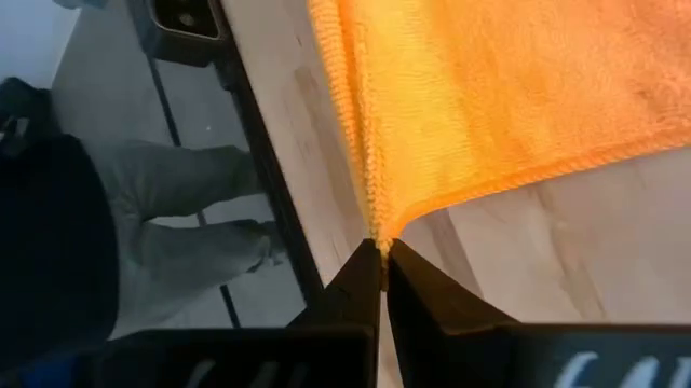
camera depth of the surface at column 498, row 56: 14.3 cm
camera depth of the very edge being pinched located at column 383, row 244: 10.0 cm
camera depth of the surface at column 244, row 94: 23.9 cm
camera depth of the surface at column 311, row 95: 20.6 cm
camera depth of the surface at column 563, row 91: 13.2 cm
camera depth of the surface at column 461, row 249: 16.5 cm
